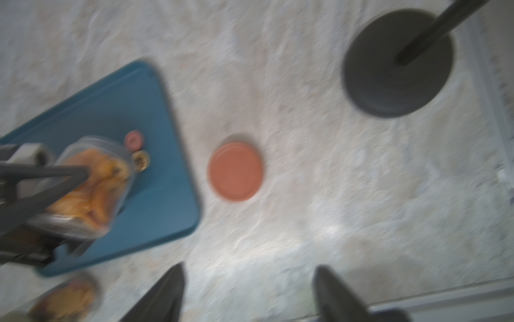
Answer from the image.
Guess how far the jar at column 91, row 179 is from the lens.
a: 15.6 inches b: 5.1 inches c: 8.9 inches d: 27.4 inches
c
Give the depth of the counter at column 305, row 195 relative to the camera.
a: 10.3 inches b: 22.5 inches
a
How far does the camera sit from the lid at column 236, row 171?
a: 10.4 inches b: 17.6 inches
a
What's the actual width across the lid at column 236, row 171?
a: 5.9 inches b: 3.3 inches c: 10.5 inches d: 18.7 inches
b
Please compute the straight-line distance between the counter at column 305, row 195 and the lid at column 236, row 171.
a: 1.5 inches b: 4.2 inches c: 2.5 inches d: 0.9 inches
b
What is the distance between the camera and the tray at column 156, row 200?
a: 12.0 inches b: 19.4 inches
a
